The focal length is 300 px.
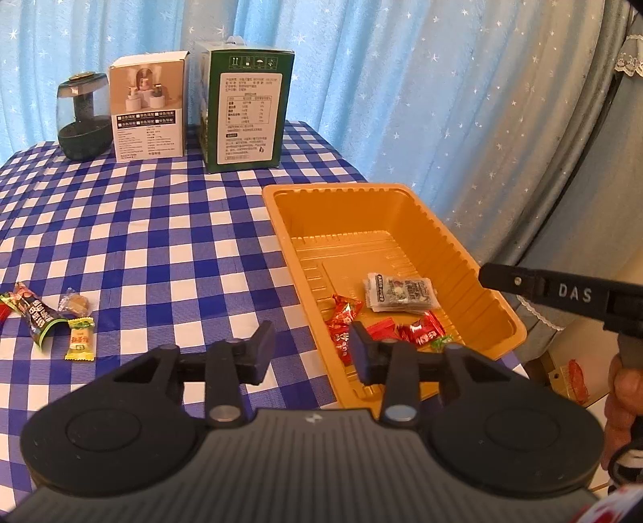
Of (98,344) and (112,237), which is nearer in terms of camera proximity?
(98,344)

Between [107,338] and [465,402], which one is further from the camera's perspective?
[107,338]

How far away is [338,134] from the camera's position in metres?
0.83

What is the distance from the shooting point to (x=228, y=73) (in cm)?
35.9

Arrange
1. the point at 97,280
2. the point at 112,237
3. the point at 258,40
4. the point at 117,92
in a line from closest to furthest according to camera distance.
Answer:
the point at 97,280
the point at 112,237
the point at 117,92
the point at 258,40

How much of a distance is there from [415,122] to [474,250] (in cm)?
65.0

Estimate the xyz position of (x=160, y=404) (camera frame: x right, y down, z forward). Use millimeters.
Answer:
(-36, 35, 58)

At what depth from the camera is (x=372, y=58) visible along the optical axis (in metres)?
0.66

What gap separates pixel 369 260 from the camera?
0.38m

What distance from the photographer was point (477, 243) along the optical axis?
3.676ft

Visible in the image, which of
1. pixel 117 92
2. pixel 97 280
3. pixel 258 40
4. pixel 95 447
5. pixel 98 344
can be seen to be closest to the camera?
pixel 95 447

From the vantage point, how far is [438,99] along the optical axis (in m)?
0.71

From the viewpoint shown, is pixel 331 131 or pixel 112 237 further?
pixel 331 131

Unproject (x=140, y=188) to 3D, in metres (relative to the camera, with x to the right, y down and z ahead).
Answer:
(-0.266, -0.101, 0.400)

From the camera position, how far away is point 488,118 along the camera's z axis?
2.642 feet

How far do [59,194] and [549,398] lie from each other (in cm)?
58.6

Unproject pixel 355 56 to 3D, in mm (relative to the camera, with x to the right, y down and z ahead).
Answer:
(116, -532, 675)

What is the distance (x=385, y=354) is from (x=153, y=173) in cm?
47.4

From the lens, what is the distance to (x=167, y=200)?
0.39m

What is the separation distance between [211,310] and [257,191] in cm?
21.5

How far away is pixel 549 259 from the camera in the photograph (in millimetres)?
890

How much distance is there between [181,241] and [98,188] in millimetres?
214

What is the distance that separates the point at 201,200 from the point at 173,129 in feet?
0.56
